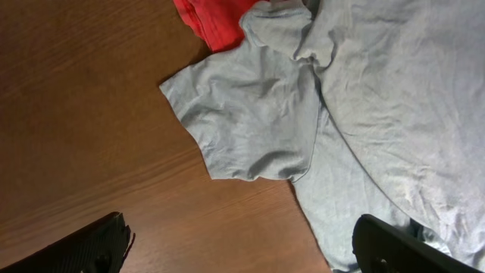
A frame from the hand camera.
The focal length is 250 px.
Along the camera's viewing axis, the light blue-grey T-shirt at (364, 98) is 288 mm out.
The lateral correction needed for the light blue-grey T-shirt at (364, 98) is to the right.
